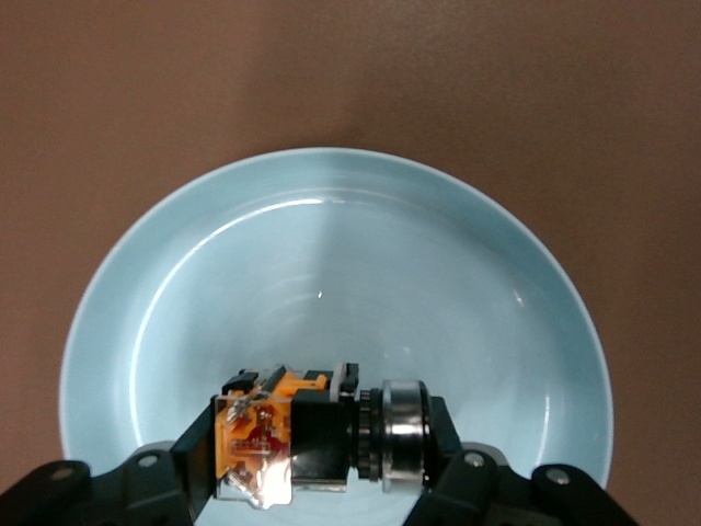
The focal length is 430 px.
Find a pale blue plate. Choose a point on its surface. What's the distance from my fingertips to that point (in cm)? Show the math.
Where the fingertips would meet: at (327, 428), depth ≈ 16.4 cm
Pale blue plate: at (318, 258), depth ≈ 14.8 cm
Forward = object depth - fingertip depth = 14.8 - 16.4 = -1.6 cm
Right of the fingertips ≈ -0.2 cm
Down from the fingertips ≈ -6.6 cm
Total distance = √(forward² + right² + down²) = √((-1.6)² + (-0.2)² + (-6.6)²) = 6.8 cm
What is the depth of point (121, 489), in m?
0.106
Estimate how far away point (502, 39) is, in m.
0.144
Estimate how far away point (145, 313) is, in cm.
15.2
